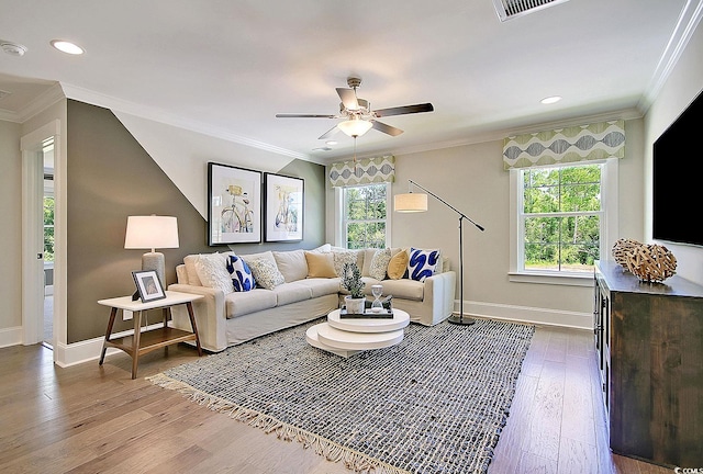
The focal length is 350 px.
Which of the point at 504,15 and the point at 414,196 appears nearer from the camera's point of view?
the point at 504,15

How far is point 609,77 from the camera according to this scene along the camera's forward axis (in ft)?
9.74

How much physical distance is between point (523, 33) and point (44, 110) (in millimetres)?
4293

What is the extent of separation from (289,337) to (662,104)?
4059 mm

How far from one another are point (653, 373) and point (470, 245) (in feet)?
10.4

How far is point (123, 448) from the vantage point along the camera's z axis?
1.88 metres

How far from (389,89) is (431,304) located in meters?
2.47

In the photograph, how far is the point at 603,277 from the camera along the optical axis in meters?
2.37

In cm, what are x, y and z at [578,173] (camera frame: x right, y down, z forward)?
(274, -76, 419)

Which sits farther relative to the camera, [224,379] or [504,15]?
[224,379]

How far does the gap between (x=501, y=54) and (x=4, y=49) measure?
3544 millimetres

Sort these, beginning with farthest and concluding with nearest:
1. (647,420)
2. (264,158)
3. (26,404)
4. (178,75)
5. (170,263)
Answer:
(264,158), (170,263), (178,75), (26,404), (647,420)

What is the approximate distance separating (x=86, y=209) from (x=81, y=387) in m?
1.59

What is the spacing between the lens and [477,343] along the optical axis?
3.55m

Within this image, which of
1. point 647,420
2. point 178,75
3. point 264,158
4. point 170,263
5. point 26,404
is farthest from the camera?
point 264,158

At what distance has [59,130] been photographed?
3148mm

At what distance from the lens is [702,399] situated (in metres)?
1.66

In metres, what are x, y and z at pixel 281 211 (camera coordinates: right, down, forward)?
(-1.07, -0.40, 5.32)

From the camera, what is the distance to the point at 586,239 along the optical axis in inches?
163

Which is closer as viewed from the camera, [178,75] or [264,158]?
[178,75]

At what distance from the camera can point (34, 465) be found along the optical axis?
1749 mm

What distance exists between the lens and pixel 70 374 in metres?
2.89

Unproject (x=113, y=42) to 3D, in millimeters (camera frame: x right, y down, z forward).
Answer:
(-1625, -1332, 2367)
